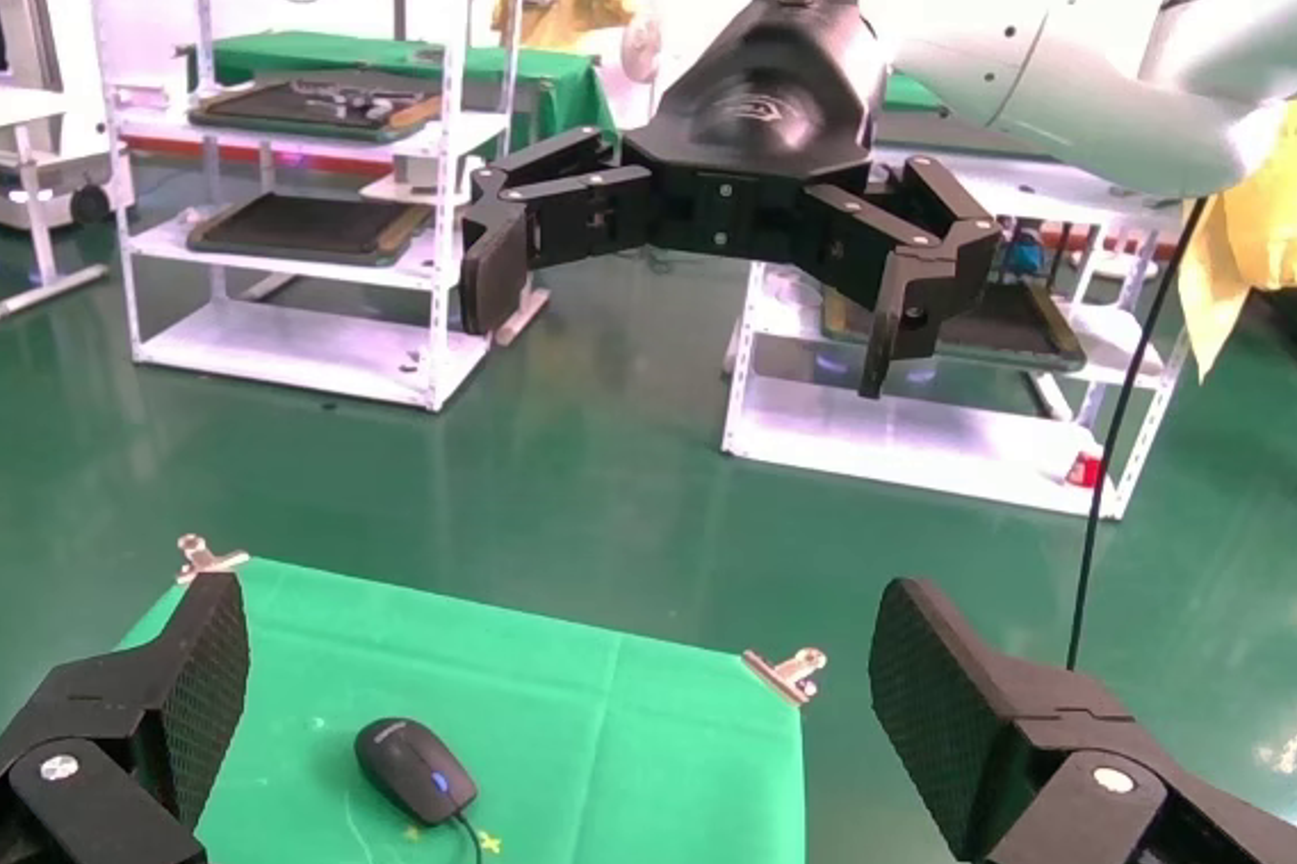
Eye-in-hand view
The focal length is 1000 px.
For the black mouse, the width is 53 millimetres.
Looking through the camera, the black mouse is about 712 millimetres away.
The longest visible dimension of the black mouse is 92 millimetres.
